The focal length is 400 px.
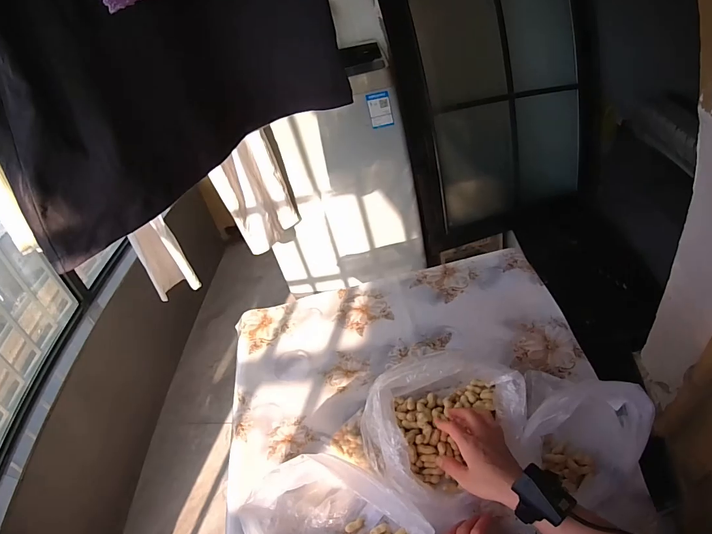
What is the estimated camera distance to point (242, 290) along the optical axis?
71.59 inches

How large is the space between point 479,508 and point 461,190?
111.4 centimetres

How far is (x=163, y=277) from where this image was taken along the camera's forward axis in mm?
1065

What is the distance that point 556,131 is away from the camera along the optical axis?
1.319 metres

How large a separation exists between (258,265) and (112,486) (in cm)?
121.5

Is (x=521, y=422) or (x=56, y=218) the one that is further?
(x=521, y=422)

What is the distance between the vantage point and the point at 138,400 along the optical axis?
4.428ft

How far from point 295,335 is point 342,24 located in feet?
4.416

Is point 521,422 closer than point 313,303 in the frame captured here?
Yes

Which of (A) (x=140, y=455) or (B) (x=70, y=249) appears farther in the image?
(A) (x=140, y=455)

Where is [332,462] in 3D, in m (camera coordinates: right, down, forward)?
(-0.026, 0.241, 0.452)

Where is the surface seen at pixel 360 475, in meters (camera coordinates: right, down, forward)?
(0.009, 0.249, 0.434)

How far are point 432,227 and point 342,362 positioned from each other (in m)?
0.856

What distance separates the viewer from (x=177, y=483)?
3.591 feet

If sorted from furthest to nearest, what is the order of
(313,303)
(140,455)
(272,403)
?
1. (140,455)
2. (313,303)
3. (272,403)

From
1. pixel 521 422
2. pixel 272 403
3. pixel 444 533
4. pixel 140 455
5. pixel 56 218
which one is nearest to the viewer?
pixel 56 218

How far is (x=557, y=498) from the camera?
0.304 meters

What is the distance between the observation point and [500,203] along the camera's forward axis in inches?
56.86

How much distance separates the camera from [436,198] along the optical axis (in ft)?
4.467

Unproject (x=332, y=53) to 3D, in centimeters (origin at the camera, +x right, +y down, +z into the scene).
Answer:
(-2.5, -27.9, 46.8)

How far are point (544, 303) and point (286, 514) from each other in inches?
21.96

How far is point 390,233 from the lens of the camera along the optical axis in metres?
1.356

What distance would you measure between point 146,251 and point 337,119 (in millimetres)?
652
